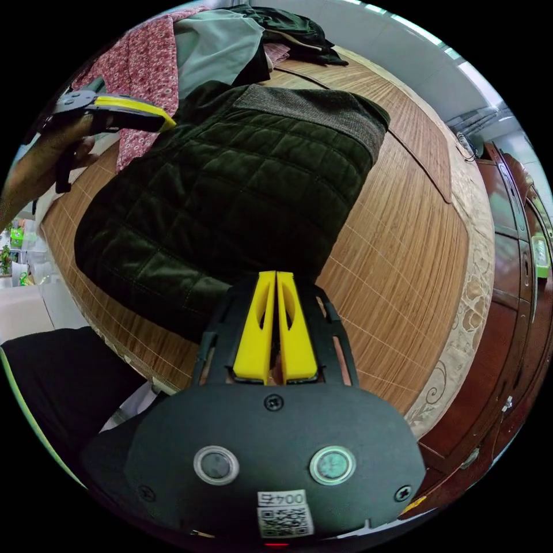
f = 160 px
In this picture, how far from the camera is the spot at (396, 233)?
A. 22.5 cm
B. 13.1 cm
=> A
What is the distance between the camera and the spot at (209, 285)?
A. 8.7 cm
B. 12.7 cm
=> B
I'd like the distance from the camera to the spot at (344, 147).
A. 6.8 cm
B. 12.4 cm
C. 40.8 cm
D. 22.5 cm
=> B
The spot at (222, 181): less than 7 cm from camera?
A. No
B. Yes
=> A
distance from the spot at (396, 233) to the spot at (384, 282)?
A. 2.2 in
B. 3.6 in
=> B
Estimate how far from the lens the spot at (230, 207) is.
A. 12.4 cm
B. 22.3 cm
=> A
